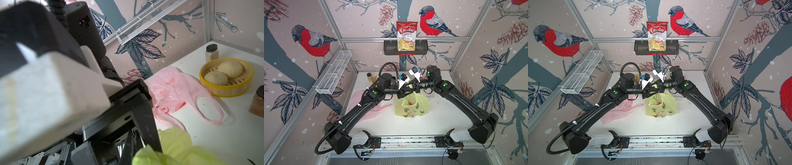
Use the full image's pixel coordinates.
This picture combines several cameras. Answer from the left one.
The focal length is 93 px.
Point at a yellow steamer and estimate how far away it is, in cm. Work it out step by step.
Position in the image: (225, 91)
Edge pixels: (226, 57), (226, 97)
Span in pixels = 97 − 57 = 40 px
Actual span ≈ 17.0 cm
Distance = focal length × actual span / span in pixels = 93 × 17.0 / 40 = 39.5 cm
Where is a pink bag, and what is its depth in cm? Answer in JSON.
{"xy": [171, 88], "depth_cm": 53.3}
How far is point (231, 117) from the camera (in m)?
0.34
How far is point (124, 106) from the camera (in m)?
0.10
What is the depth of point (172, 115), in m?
0.45
